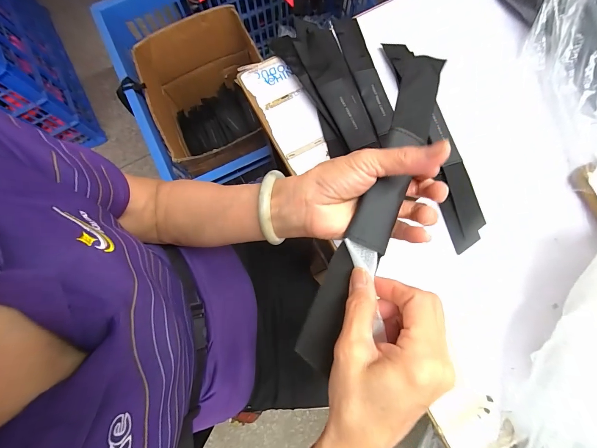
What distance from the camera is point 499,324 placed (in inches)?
14.24

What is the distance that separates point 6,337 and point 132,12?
103.9 centimetres

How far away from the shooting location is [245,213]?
0.261m

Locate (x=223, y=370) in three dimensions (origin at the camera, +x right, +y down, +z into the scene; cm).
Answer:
(-9.2, 18.0, 34.7)

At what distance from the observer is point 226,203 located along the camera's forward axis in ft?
0.887

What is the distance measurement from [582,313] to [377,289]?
0.236 m

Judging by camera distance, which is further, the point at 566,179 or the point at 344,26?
the point at 344,26

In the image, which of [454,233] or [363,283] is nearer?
[363,283]

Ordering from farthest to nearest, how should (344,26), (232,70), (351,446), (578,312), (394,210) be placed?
(232,70) > (344,26) > (578,312) > (394,210) > (351,446)

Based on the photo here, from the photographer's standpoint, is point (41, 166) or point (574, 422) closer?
point (41, 166)

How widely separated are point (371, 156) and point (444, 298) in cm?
25.9

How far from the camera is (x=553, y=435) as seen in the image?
0.283m

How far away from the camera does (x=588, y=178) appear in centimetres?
36.7

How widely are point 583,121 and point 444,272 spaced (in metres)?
0.260

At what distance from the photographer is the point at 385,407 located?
0.529 ft

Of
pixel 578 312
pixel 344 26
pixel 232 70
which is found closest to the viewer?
pixel 578 312

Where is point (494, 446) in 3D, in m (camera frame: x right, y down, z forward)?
(0.234, 0.265, 0.336)

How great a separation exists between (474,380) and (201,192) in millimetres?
395

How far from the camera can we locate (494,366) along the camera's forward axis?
35.4 cm

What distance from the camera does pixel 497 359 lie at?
0.356 metres

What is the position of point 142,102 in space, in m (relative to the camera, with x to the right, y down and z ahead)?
(-0.422, -0.328, 0.761)

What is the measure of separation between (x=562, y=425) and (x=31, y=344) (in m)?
0.453

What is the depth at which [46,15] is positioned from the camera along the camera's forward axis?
129.0 centimetres
